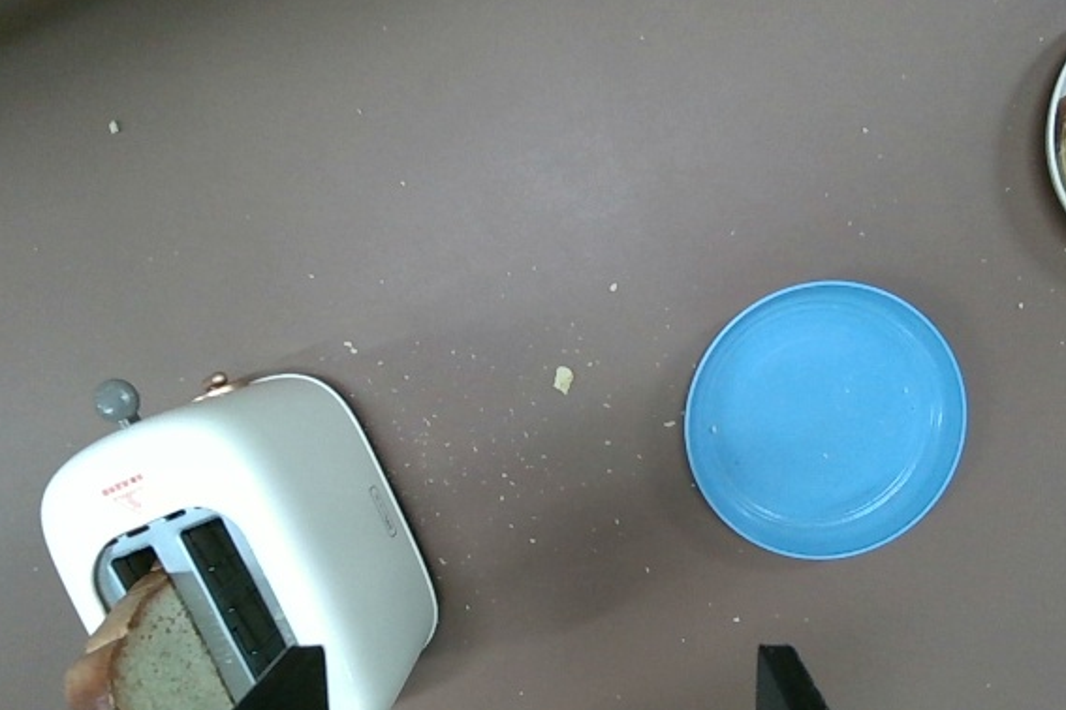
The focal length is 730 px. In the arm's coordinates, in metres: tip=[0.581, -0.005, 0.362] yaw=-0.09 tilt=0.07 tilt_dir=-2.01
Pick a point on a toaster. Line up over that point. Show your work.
Toaster: at (343, 528)
Going straight down, the gripper lands at: (589, 391)
Error right in the image ≈ -0.145 m
Error up in the image ≈ -0.061 m
Image right, in the arm's axes = (cos(yaw), sin(yaw)) = (cos(-0.09), sin(-0.09)) = (0.996, -0.090)
Image up, in the arm's axes = (-sin(yaw), cos(yaw)) = (0.090, 0.996)
Move = error right * image right + error up * image up = -0.145 * (0.996, -0.090) + (-0.061) * (0.090, 0.996) = (-0.150, -0.048) m
New position = tip + move = (0.581, -0.005) + (-0.150, -0.048) = (0.431, -0.053) m
Distance to move = sqrt((-0.150)^2 + (-0.048)^2) = 0.157 m
Already lined up (within 0.02 m)? 0.157 >= 0.02, so no
